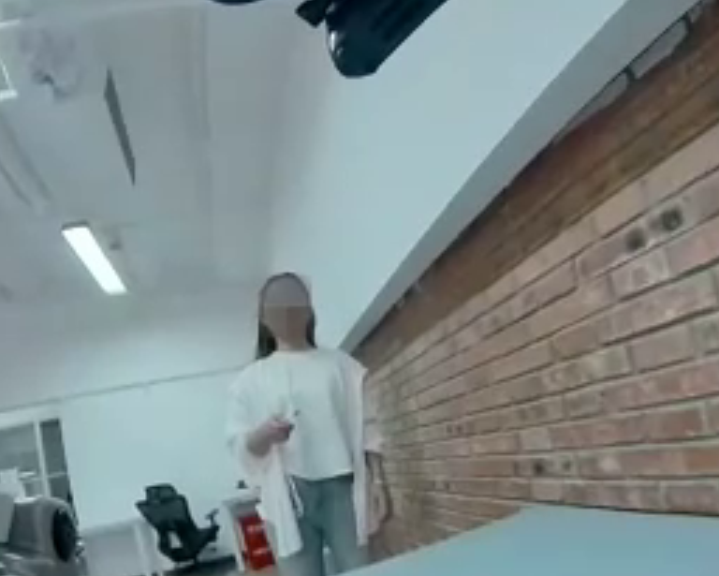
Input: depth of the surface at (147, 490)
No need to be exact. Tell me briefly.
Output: Roughly 3.2 m from the viewpoint.
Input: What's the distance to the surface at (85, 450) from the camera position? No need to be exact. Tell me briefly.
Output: Somewhere near 3.7 m.
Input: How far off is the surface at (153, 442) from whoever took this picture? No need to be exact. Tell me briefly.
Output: I'd estimate 3.9 m.
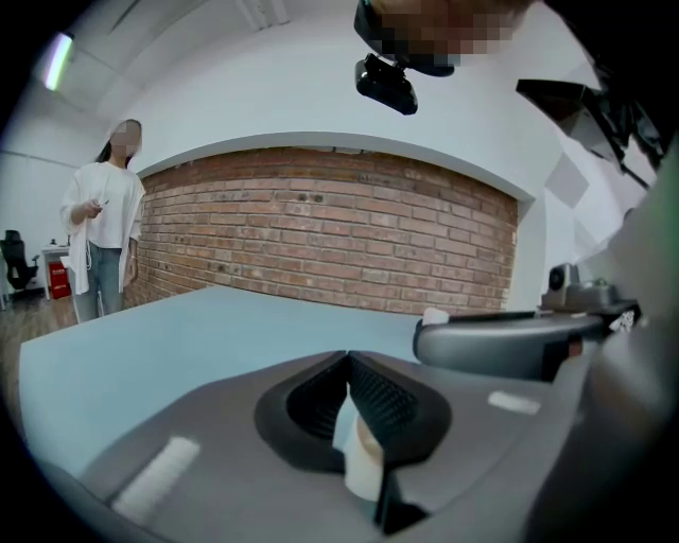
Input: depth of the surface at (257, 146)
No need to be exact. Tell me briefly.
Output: Roughly 0.5 m from the viewpoint.
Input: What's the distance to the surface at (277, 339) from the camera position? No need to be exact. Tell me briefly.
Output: Somewhere near 0.4 m.
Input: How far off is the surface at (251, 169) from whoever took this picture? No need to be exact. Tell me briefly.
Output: I'd estimate 0.6 m.
